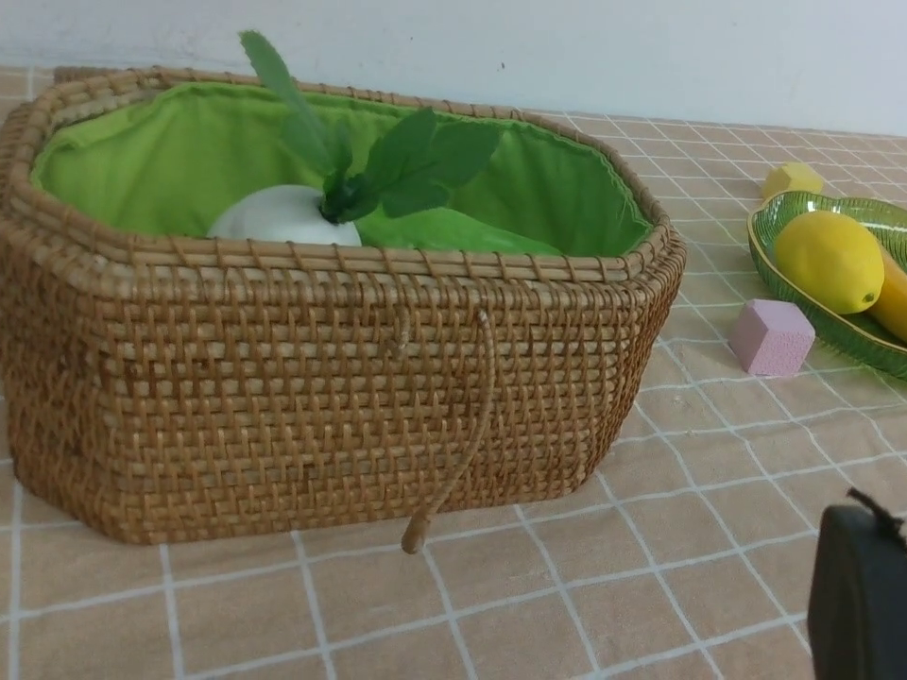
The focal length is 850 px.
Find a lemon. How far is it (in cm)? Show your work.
Pixel: (826, 248)
Edges: (788, 223), (879, 294)
Apparent span = √((879 − 788)² + (294 − 223)²) = 115 px
Physical span ≈ 7.9 cm
Distance from the camera = focal length × physical span ÷ apparent span = 850 × 7.9 ÷ 115 = 58.4 cm
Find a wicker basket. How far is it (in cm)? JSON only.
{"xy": [264, 388], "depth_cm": 30.2}
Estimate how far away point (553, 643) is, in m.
0.33
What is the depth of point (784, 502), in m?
0.43
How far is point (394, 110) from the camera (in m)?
0.41
